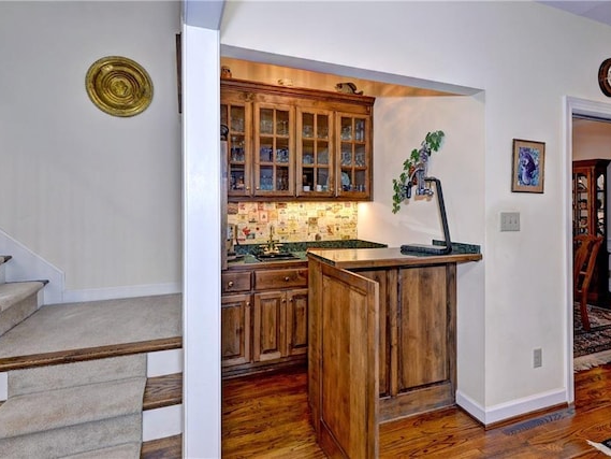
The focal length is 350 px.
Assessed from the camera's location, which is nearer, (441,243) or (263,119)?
(441,243)

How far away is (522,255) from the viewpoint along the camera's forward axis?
2.34 meters

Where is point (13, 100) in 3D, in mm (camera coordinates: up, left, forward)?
(1009, 2286, 2715)

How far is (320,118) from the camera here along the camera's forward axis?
3.35 metres

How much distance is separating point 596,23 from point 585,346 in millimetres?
2862

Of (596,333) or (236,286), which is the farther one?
(596,333)

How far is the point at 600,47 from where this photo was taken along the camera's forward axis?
2.60m

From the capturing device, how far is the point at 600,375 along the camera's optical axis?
2.86 metres

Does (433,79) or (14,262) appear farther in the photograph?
(14,262)

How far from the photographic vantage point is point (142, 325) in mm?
2367

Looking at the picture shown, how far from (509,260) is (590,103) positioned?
1370 mm

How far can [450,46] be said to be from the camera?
6.91ft

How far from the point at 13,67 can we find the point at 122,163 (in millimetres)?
1032

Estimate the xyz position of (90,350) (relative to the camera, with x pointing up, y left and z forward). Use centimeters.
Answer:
(-69, 122, 196)

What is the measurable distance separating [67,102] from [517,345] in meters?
3.87

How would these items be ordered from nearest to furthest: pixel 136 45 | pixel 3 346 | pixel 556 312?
pixel 3 346
pixel 556 312
pixel 136 45

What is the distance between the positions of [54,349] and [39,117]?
6.28ft

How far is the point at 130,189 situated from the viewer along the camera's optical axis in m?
3.03

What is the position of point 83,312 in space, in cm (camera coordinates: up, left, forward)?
(-63, 169, 263)

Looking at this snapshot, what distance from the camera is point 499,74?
2.25 meters

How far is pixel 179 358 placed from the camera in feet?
7.07

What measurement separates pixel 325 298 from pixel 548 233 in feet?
5.50

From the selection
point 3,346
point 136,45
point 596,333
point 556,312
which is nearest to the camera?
point 3,346
